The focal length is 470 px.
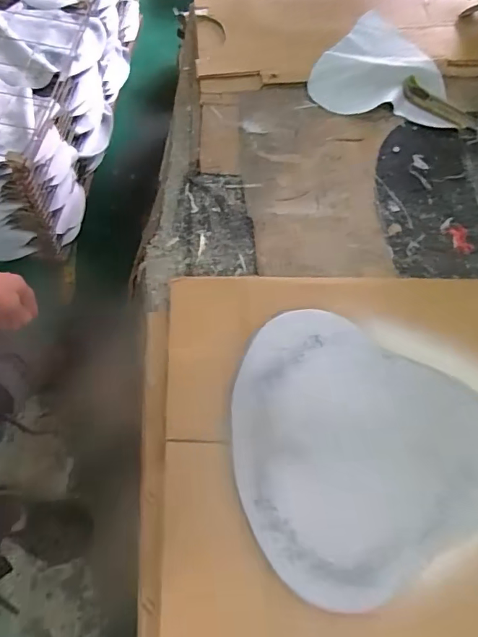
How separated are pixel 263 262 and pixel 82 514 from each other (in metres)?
0.93

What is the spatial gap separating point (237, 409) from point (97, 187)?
1.28 meters

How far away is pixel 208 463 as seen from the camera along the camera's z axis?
2.127ft

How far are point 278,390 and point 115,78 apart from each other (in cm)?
133.4

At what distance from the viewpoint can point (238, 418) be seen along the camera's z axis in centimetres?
67.2

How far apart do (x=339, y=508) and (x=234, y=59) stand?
0.79 meters

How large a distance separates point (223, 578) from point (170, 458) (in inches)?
5.52

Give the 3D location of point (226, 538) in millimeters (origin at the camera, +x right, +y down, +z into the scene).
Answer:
(-27, 249, 627)

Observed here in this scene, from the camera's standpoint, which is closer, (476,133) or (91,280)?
(476,133)

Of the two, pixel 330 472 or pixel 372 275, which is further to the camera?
pixel 372 275

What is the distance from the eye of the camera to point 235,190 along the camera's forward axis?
79.8 centimetres

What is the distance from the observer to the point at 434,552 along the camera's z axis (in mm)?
647

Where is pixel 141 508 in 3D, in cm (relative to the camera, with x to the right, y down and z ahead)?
(-13.3, 22.6, 63.4)

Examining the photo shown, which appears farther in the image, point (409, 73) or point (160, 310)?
point (409, 73)

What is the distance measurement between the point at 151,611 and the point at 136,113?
5.701ft

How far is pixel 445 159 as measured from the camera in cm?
85.6

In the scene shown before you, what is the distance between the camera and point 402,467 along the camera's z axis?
0.66m

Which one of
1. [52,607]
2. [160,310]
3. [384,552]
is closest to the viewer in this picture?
[384,552]

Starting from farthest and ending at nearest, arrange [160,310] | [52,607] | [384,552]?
[52,607] → [160,310] → [384,552]

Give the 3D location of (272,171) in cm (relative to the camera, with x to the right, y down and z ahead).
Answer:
(5.2, -27.4, 81.1)

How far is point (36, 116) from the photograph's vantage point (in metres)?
0.98

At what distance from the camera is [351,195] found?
819 mm

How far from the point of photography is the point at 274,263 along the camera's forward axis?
770 millimetres
